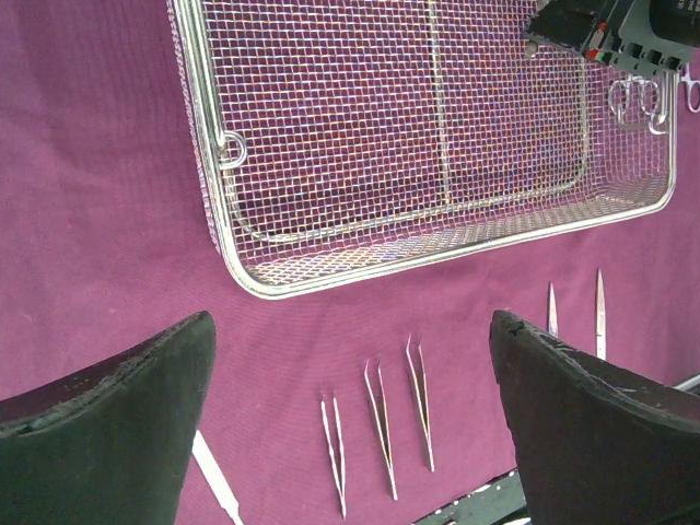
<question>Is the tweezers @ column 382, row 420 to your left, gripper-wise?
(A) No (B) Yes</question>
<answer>A</answer>
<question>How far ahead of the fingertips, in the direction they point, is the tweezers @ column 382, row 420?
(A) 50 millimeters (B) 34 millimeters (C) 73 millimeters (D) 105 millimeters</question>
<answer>A</answer>
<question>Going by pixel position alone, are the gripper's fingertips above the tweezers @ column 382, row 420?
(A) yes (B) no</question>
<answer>A</answer>
